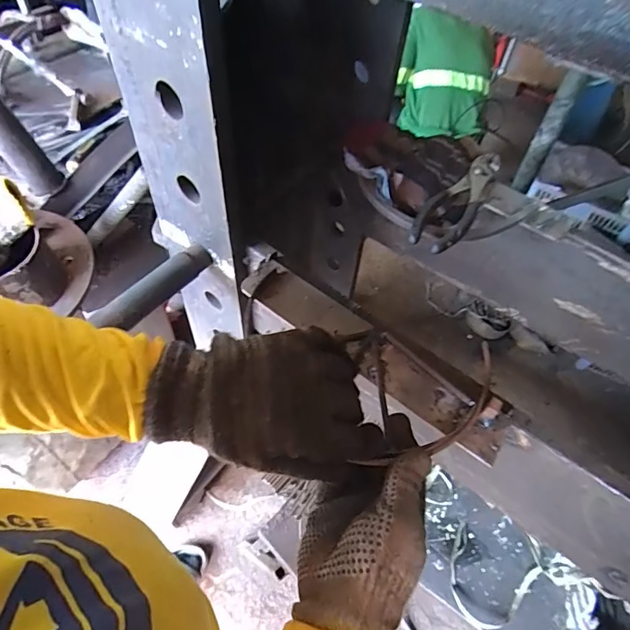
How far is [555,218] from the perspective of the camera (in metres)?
0.542

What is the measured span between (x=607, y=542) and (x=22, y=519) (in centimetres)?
48.0

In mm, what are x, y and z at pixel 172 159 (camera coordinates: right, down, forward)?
(-136, -148, 441)

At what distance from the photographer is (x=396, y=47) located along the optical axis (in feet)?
1.776

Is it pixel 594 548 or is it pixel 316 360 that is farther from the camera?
pixel 594 548

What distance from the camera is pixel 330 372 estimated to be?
334 millimetres

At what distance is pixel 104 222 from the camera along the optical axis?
61.3 cm

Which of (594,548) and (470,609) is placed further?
(470,609)

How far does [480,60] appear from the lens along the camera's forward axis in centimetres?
166.0

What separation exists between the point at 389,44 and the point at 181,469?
122.3 centimetres

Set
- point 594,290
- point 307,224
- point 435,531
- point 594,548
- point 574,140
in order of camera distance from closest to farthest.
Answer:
point 594,548, point 594,290, point 307,224, point 435,531, point 574,140

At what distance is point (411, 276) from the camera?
170.8 cm

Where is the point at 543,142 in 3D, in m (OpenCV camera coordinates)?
(0.532, -0.403, 1.073)

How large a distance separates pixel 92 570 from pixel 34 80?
2.978 ft

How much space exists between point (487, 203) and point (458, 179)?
4.4 centimetres

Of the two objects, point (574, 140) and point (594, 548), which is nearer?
point (594, 548)

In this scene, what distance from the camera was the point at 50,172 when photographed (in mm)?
693

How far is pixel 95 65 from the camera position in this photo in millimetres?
932

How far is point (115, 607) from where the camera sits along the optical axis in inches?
10.24

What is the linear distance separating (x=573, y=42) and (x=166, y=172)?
14.20 inches

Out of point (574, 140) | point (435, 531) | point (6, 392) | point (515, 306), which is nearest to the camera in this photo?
point (6, 392)

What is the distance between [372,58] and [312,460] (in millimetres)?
499

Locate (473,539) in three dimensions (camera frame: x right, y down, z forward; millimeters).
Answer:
(297, 422, 865)
